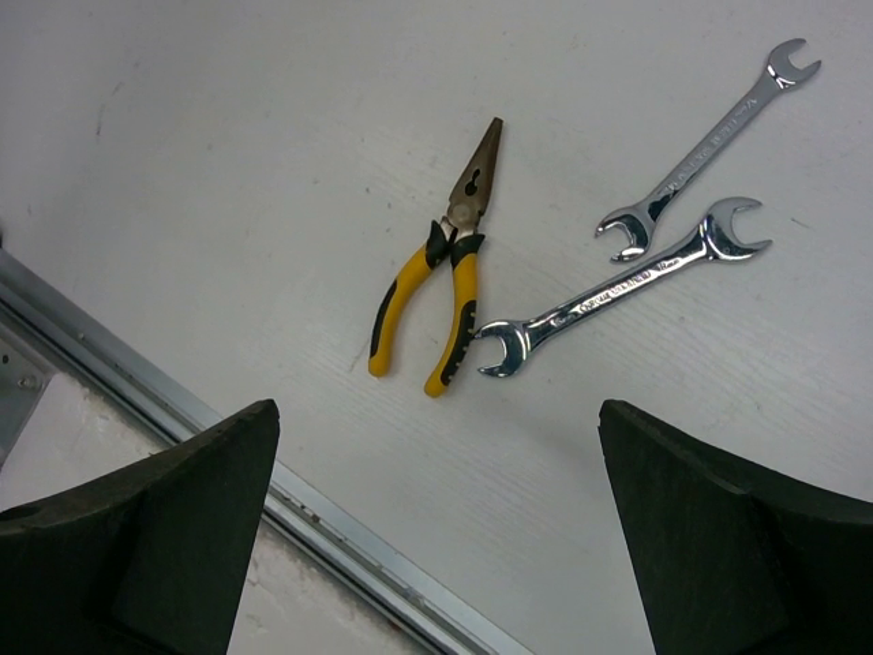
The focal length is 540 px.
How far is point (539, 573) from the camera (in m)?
0.29
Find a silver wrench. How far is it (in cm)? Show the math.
Location: (637, 219)
Edges: (626, 233), (793, 67)
Size in pixels = sqrt((793 - 626)^2 + (233 - 67)^2) = 235 px
Actual size: about 12.2 cm
Distance = focal length * actual size / size in pixels = 540 * 12.2 / 235 = 28.0 cm
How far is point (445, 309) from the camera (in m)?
0.32
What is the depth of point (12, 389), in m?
0.37
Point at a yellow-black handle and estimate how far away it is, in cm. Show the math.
Location: (465, 249)
Edges: (443, 393), (473, 235)
Size in pixels = sqrt((473 - 443)^2 + (393 - 235)^2) = 161 px
Actual size: about 9.1 cm
Distance = focal length * actual size / size in pixels = 540 * 9.1 / 161 = 30.5 cm
